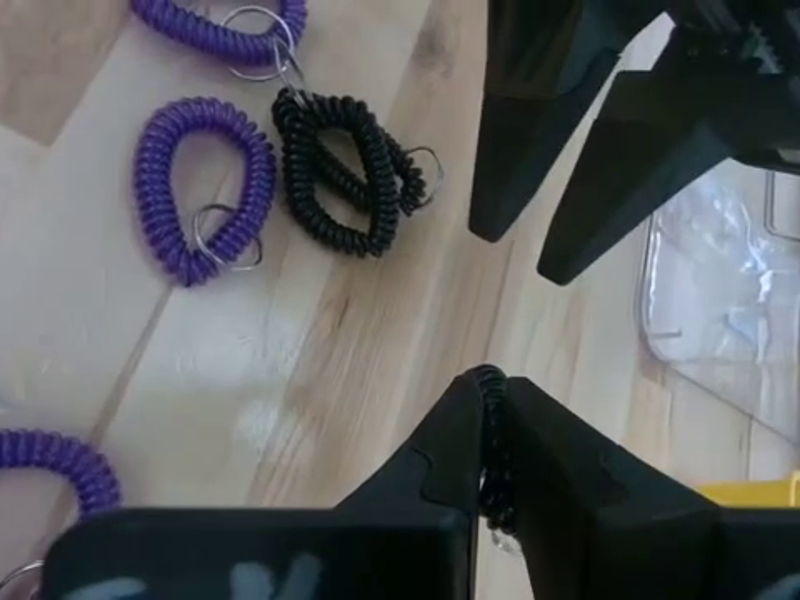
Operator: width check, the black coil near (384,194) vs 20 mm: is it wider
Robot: yes
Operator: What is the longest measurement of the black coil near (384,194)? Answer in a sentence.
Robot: A ruler laid along the black coil near (384,194) would read about 61 mm.
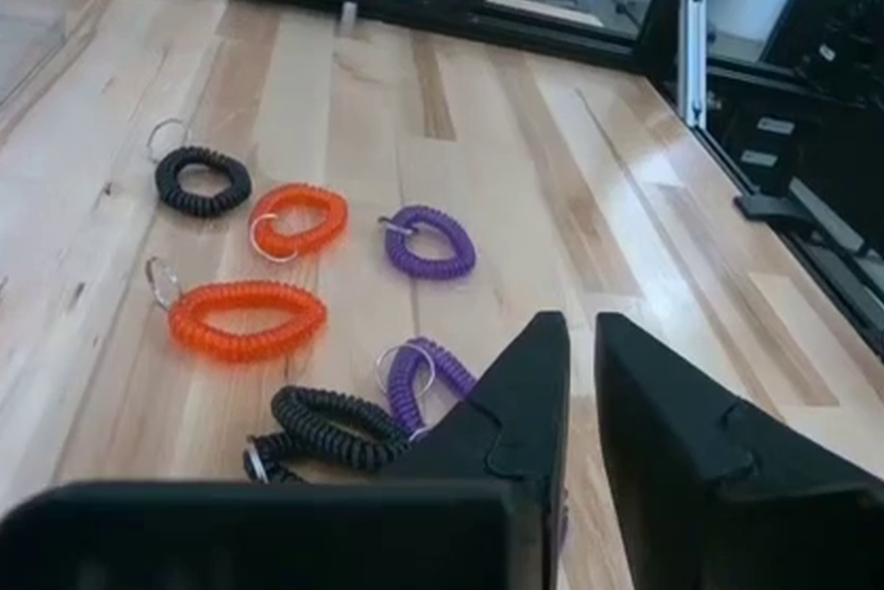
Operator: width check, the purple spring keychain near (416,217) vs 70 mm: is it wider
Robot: no
